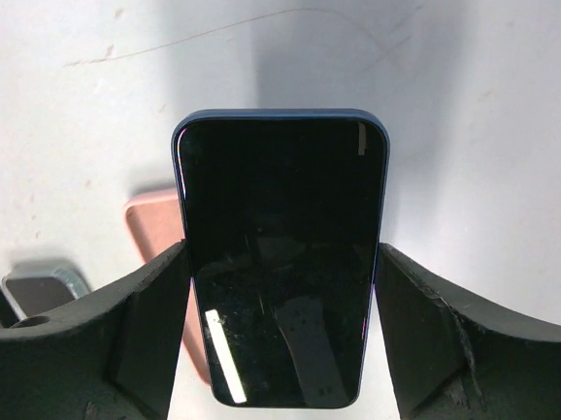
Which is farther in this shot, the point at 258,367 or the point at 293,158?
the point at 258,367

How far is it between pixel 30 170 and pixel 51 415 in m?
0.228

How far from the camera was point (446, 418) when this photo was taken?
0.272 ft

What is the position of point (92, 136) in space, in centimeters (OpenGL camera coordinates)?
(-10.7, 4.2, -21.7)

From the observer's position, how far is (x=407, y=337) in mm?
106

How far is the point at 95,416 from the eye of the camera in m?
0.076

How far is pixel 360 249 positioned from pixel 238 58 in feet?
0.334

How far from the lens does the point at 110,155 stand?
8.65 inches

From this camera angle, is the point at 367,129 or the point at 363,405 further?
the point at 363,405

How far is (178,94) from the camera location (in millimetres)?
188

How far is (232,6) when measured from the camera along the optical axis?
16.1cm

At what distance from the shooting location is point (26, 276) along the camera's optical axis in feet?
0.924

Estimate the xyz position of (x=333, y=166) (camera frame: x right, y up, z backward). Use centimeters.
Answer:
(1.7, 1.4, -12.4)

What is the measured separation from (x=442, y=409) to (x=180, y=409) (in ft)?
0.976

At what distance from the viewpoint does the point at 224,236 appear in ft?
0.456

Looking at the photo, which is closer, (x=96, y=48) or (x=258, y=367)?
(x=258, y=367)

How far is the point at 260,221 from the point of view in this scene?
135 mm

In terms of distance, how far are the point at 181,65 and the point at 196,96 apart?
1.6cm

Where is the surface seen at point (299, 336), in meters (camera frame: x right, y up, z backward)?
(0.008, -0.052, -0.156)

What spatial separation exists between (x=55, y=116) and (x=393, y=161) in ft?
0.624

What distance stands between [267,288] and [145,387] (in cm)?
6.0

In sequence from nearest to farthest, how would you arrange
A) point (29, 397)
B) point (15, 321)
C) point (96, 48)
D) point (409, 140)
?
point (29, 397) → point (409, 140) → point (96, 48) → point (15, 321)

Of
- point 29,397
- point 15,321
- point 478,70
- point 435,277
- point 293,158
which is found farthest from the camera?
point 15,321
